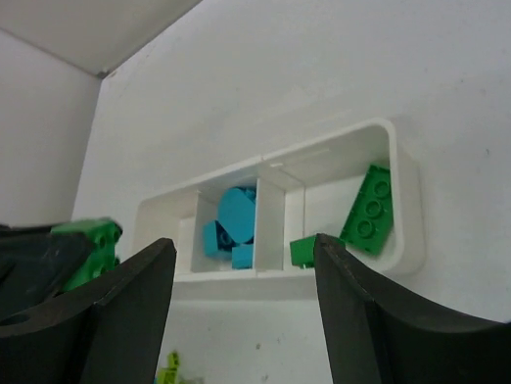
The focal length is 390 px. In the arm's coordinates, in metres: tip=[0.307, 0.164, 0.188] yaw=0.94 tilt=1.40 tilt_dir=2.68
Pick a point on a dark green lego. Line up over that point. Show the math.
Dark green lego: at (367, 226)
Going straight down, the gripper lands at: (425, 300)
Gap right in the picture: about -0.026 m
Gap up in the picture: about 0.056 m
Picture right, in the arm's axes = (cos(yaw), sin(yaw)) = (cos(0.94), sin(0.94)) = (0.590, 0.808)
Picture up, in the arm's axes = (-sin(yaw), cos(yaw)) = (-0.808, 0.590)
Move = gap right * picture right + gap up * picture up = -0.026 * (0.590, 0.808) + 0.056 * (-0.808, 0.590) = (-0.061, 0.012) m
New position = tip + move = (0.307, 0.164) + (-0.061, 0.012) = (0.246, 0.176) m
Distance to move = sqrt((-0.061)^2 + 0.012^2) = 0.062 m
Lined up before moving (within 0.02 m)? 0.062 >= 0.02, so no
